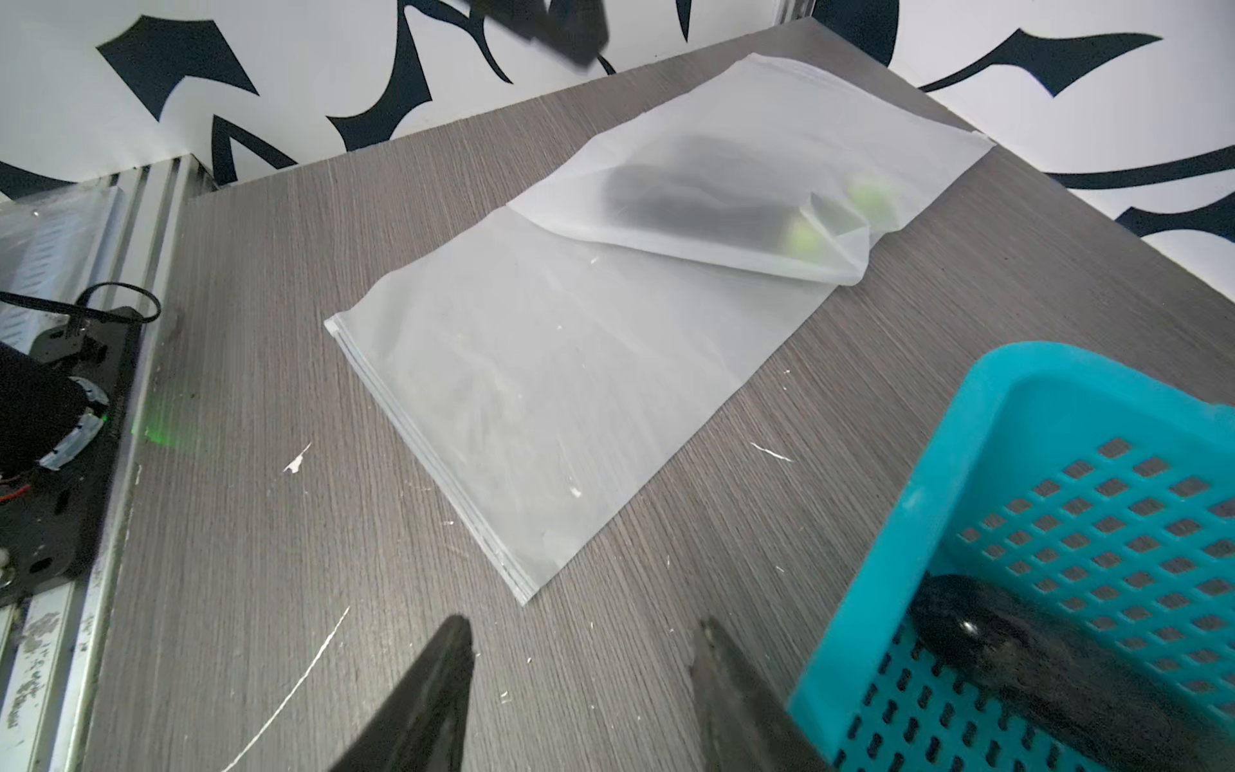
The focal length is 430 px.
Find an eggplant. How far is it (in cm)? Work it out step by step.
Position in the image: (988, 635)
Endpoints: (1045, 732), (1097, 642)
Size in pixels = √((1097 − 1045)² + (732 − 642)²) = 104 px
Real size ≈ 3.7 cm
Depth = focal length × real size ÷ size in pixels = 430 × 3.7 ÷ 104 = 15.3 cm
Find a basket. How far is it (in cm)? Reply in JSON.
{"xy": [896, 523], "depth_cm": 12.9}
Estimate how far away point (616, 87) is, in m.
0.458
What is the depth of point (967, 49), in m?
0.405
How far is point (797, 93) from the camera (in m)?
0.430
